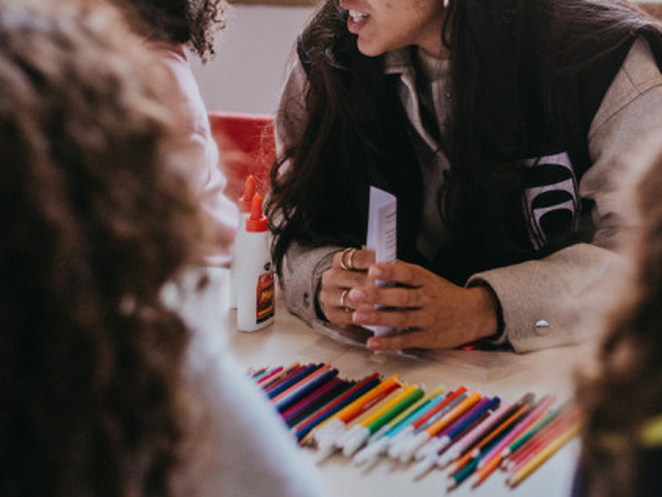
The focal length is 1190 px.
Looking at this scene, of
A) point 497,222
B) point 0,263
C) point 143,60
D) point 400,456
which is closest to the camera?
point 0,263

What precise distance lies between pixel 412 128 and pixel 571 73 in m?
0.25

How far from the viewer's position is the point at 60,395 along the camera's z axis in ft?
2.15

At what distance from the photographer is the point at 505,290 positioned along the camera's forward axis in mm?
1404

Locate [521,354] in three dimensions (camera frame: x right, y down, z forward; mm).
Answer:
(219, 122, 1365)

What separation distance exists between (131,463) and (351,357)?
70 cm

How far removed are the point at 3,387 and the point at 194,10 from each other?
1.48 metres

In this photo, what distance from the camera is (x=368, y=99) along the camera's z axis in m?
1.68

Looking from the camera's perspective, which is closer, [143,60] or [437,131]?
[143,60]

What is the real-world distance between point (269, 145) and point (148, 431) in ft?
4.47

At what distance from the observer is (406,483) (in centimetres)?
104

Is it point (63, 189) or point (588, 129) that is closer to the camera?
point (63, 189)

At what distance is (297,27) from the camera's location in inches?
119

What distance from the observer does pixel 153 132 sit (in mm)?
707

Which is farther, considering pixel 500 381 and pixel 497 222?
pixel 497 222

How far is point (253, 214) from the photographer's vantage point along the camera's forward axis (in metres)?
1.48

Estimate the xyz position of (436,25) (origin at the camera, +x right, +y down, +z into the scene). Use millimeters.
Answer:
(154, -325, 1719)

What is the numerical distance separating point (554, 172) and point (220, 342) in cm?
94

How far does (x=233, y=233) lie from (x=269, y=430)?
99cm

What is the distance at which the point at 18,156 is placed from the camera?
0.64 meters

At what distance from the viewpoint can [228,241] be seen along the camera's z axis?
5.54 ft

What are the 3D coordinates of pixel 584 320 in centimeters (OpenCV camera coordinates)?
(30, 9, 140)

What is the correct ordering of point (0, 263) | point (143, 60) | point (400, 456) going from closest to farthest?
1. point (0, 263)
2. point (143, 60)
3. point (400, 456)
